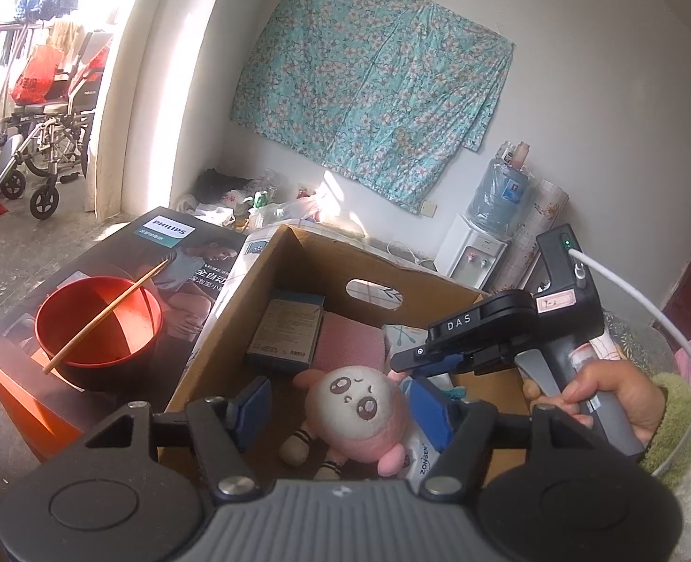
Given the printed appliance box @ (x=173, y=243) and the pink plush toy @ (x=361, y=415), return the one farther from the camera. Answer in a sentence.
=> Between the printed appliance box @ (x=173, y=243) and the pink plush toy @ (x=361, y=415), the one lying at greater depth is the printed appliance box.
Camera-to-chopstick @ (x=102, y=317) range? Use cm. A rough figure will do. Answer in a sentence.
=> From the viewpoint of this photo, the chopstick @ (x=102, y=317) is 31 centimetres away.
Of the two, the floral cloth @ (x=370, y=84) and the cardboard box @ (x=225, y=337), which is closest to the camera? Answer in a sentence.
=> Of the floral cloth @ (x=370, y=84) and the cardboard box @ (x=225, y=337), the shallower in depth is the cardboard box.
Estimate the real-world distance between the spot at pixel (x=457, y=210) and the spot at pixel (x=585, y=343). Use cm. A rough figure will do. Answer in a sentence.
=> distance from the spot at pixel (x=457, y=210) to the spot at pixel (x=585, y=343) is roughly 187 centimetres
nearer the camera? the spot at pixel (x=457, y=210) or the spot at pixel (x=585, y=343)
Answer in a sentence.
=> For the spot at pixel (x=457, y=210) versus the spot at pixel (x=585, y=343), closer to the camera is the spot at pixel (x=585, y=343).
Determine the distance from the printed appliance box @ (x=173, y=243) to the cardboard box @ (x=225, y=337). Use cm. A rough figure will do. Answer in a sentence.
=> A string stretched from the printed appliance box @ (x=173, y=243) to the cardboard box @ (x=225, y=337) would measure 45 centimetres.
the depth at the spot at pixel (x=284, y=75)? Use cm. A rough figure will do. Answer in a sentence.
=> In camera coordinates, the spot at pixel (x=284, y=75) has a depth of 165 centimetres.
